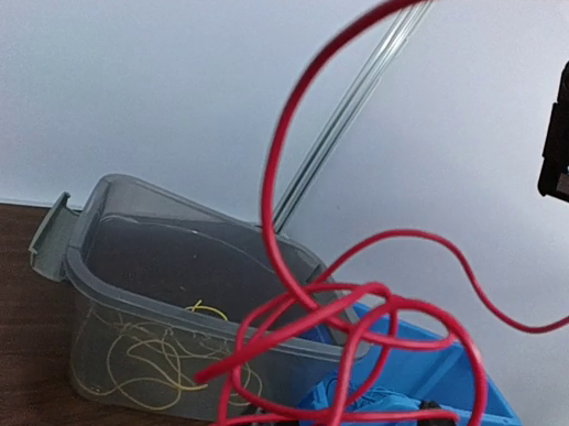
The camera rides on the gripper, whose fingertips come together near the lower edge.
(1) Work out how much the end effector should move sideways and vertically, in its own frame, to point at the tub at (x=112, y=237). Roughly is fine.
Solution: 22 cm left, 5 cm down.
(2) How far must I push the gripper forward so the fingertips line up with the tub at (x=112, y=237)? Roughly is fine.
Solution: 21 cm.
